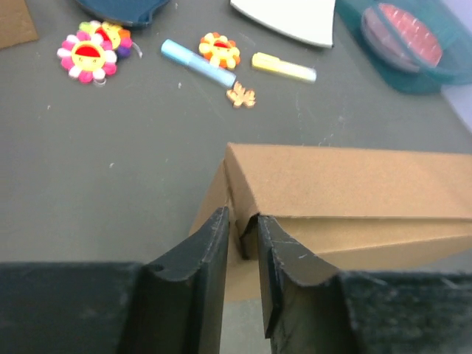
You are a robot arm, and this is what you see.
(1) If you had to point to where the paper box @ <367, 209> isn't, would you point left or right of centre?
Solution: Left.
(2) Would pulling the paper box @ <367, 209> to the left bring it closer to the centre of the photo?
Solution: Yes.
